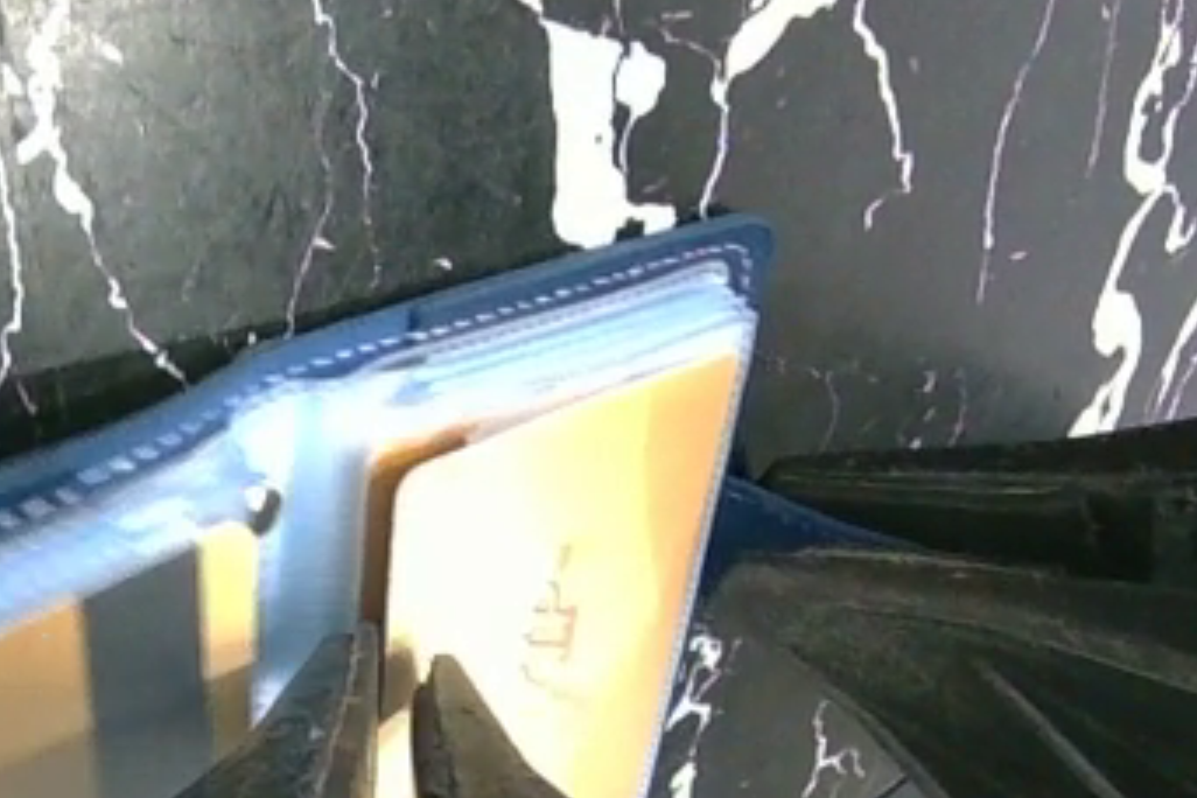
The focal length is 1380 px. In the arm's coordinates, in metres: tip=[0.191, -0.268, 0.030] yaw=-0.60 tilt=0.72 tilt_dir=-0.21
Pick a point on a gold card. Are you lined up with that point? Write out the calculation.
Gold card: pixel (547, 544)
Where the gripper would land, going straight down: (380, 667)
Error right in the picture ≈ 0.024 m
Error up in the picture ≈ 0.006 m
Picture right, in the arm's axes = (cos(yaw), sin(yaw)) = (cos(-0.60), sin(-0.60)) = (0.825, -0.565)
Picture up, in the arm's axes = (-sin(yaw), cos(yaw)) = (0.565, 0.825)
Move = error right · picture right + error up · picture up = 0.024 · (0.825, -0.565) + 0.006 · (0.565, 0.825) = (0.023, -0.009) m
New position = tip + move = (0.191, -0.268) + (0.023, -0.009) = (0.214, -0.277) m
Distance to move = √(0.023² + (-0.009)²) = 0.025 m
Lined up (within 0.02 m)? 0.025 ≥ 0.02, so no
